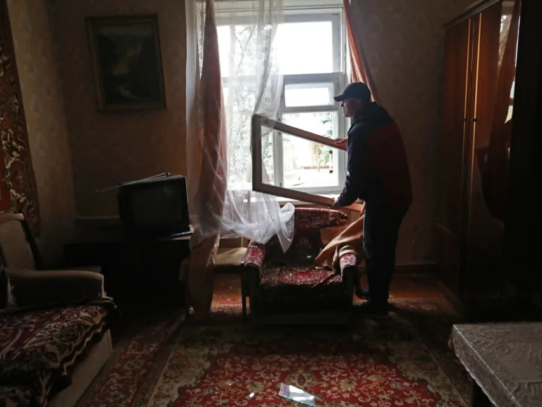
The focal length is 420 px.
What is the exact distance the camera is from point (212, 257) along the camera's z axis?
292cm

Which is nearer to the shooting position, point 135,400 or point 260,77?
point 135,400

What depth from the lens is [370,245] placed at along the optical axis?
9.12ft

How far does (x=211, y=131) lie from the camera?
9.47 feet

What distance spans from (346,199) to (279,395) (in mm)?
1256

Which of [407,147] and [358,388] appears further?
[407,147]

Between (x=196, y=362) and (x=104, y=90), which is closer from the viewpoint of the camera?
(x=196, y=362)

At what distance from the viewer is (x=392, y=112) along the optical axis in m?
3.41

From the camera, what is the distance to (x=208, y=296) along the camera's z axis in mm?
2884

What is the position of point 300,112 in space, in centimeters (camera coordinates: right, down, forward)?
(26, -79, 362)

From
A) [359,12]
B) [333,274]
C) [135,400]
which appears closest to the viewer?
[135,400]

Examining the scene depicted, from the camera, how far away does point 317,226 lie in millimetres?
3065

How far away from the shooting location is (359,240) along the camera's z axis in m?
2.89

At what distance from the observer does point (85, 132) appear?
355 cm

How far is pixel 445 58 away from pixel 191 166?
6.86ft

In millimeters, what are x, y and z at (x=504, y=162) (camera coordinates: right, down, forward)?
(1349, -236, 2379)

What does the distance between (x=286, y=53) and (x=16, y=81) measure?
204 cm

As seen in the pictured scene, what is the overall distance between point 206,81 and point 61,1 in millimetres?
1544

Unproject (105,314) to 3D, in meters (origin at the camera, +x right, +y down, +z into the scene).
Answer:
(-0.89, 0.60, 2.26)

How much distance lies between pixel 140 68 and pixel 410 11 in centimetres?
222

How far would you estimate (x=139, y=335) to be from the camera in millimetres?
2741

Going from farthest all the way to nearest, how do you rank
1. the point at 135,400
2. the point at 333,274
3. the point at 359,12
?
the point at 359,12
the point at 333,274
the point at 135,400

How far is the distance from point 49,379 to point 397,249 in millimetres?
2758
